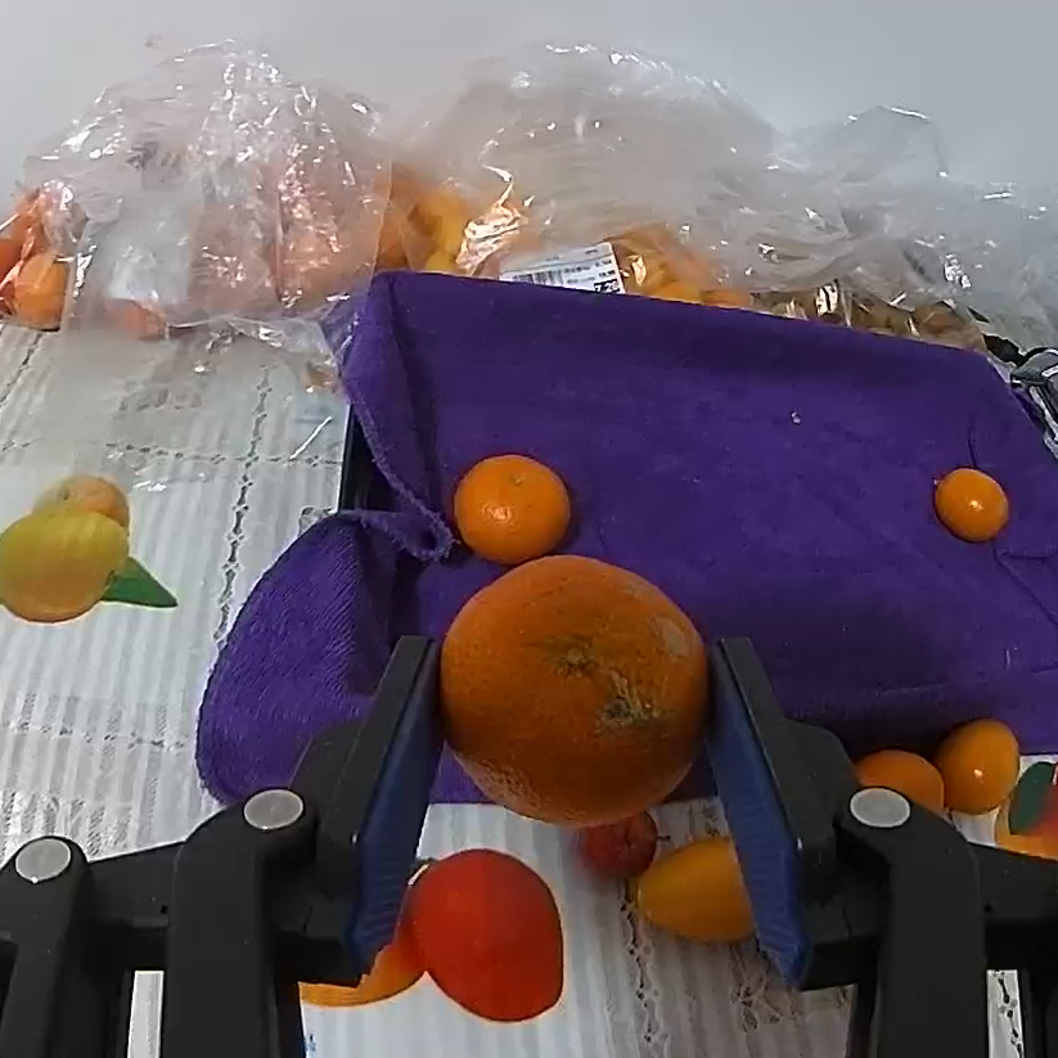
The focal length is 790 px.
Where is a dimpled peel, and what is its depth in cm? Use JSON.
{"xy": [573, 687], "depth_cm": 10.3}
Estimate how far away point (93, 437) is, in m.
0.278
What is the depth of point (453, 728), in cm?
10.5
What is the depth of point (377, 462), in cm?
26.7
